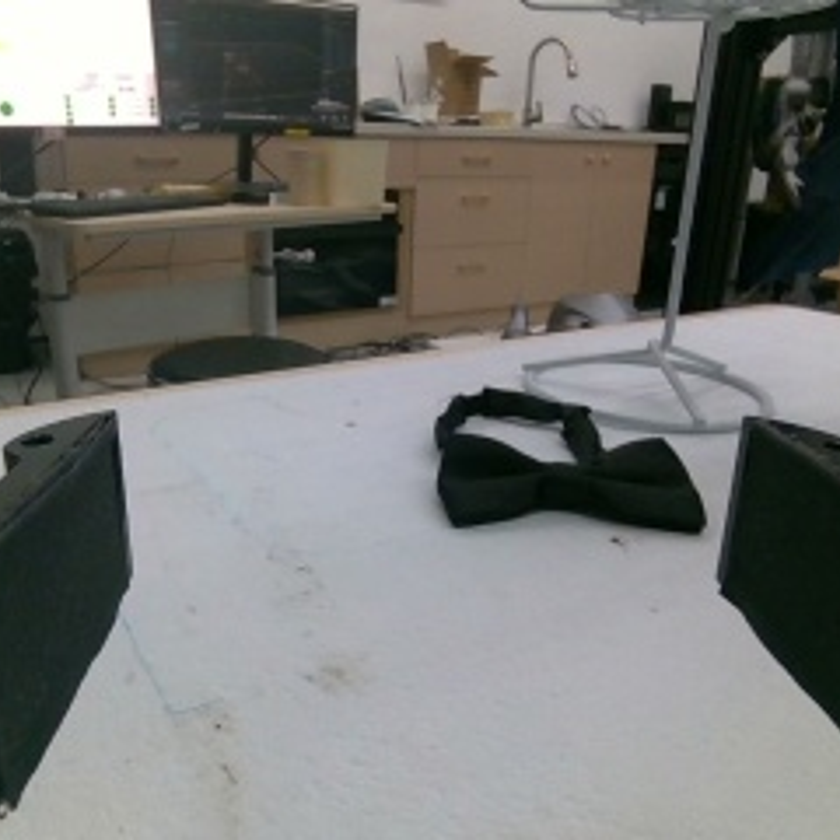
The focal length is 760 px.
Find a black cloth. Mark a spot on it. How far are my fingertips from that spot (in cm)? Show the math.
Where the fingertips would meet: pixel (415, 470), depth ≈ 11.4 cm
Black cloth: pixel (624, 484), depth ≈ 29.3 cm
Forward = object depth − fingertip depth = 29.3 − 11.4 = 17.9 cm
Right of the fingertips ≈ 9.6 cm
Down from the fingertips ≈ 1.8 cm
Distance = √(forward² + right² + down²) = √(17.9² + 9.6² + 1.8²) = 20.4 cm
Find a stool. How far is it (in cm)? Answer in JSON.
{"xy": [204, 358], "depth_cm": 130.8}
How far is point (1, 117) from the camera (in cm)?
151.4
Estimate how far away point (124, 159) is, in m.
2.376
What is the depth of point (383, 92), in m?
2.926
